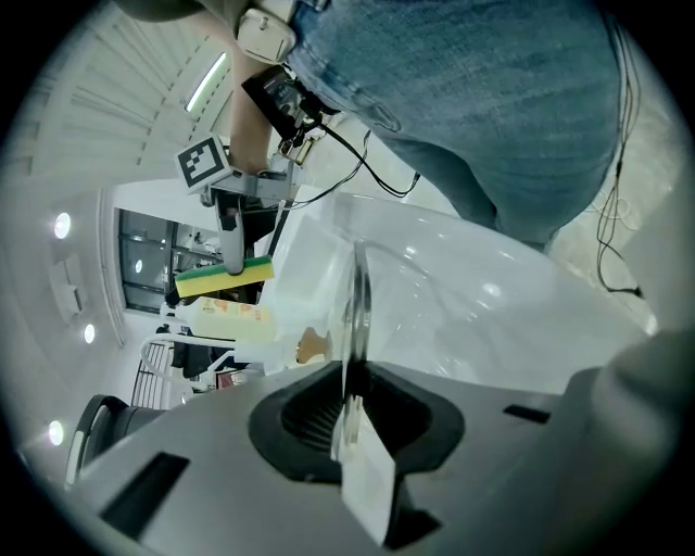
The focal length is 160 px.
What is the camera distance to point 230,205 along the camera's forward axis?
16.5 cm

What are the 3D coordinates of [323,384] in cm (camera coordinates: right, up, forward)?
(-1.3, -5.8, 7.7)

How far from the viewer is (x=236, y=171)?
0.147 m

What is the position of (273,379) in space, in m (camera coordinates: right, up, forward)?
(-0.038, -0.052, 0.071)

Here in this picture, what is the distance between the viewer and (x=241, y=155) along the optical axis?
6.10 inches

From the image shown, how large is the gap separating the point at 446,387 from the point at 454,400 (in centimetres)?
1.1

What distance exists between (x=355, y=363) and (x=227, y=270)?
0.677ft

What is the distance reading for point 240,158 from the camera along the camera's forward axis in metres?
0.155

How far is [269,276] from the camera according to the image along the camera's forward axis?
0.771ft

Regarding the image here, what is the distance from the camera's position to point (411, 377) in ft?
0.239

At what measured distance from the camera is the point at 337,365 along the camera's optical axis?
0.314 feet

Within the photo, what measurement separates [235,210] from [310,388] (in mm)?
210

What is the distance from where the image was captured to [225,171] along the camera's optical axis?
14.0cm

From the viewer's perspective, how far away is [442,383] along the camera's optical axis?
0.061 meters

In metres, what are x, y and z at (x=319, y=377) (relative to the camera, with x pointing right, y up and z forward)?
(-0.015, -0.053, 0.077)

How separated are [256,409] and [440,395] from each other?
0.070 meters
